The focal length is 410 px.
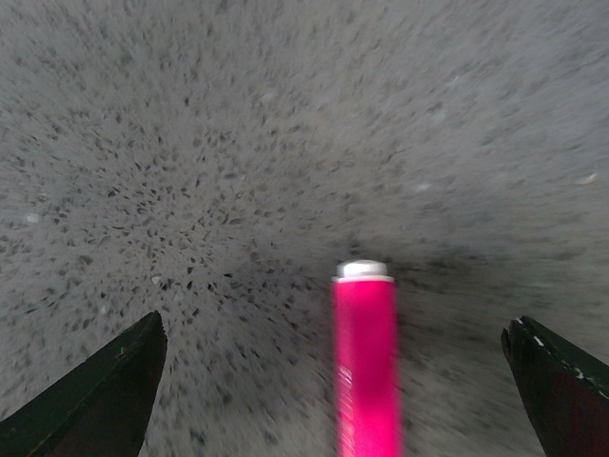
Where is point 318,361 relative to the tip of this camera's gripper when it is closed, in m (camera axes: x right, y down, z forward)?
(-0.001, 0.018, 0.029)

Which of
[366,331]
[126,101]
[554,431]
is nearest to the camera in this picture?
[554,431]

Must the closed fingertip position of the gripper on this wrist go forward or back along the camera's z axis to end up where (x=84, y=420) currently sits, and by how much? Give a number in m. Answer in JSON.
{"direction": "back", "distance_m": 0.035}

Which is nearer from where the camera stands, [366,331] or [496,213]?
[366,331]

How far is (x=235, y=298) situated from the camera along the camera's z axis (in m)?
0.134

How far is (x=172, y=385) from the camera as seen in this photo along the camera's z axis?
0.129 meters

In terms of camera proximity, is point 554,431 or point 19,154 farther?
point 19,154

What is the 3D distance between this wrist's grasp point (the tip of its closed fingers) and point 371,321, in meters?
0.016

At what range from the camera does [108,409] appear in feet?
0.237

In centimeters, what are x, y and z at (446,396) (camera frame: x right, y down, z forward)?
(4.3, 5.2, 12.5)

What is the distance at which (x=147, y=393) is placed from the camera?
0.288ft

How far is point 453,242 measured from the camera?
136 mm

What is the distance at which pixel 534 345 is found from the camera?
89mm

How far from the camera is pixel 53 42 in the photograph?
0.531ft

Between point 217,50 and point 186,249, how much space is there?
7.7 cm

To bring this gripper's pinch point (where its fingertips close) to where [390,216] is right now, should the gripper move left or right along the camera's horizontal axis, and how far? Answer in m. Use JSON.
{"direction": "right", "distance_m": 0.023}

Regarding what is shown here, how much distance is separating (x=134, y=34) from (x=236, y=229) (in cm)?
9.0

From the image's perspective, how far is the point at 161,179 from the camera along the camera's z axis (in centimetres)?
14.5

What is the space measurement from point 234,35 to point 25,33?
8.5cm

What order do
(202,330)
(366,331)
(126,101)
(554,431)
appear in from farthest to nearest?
1. (126,101)
2. (202,330)
3. (366,331)
4. (554,431)

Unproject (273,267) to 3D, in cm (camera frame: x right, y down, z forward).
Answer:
(-1.0, 1.3, 13.6)

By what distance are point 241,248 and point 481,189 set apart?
0.274 ft

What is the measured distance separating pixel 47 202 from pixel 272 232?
83 mm

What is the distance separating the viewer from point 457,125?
0.474 ft

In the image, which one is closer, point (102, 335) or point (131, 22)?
point (102, 335)

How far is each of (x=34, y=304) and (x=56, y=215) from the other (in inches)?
1.24

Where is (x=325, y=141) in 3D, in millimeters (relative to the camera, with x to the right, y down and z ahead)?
(7, -31, 145)
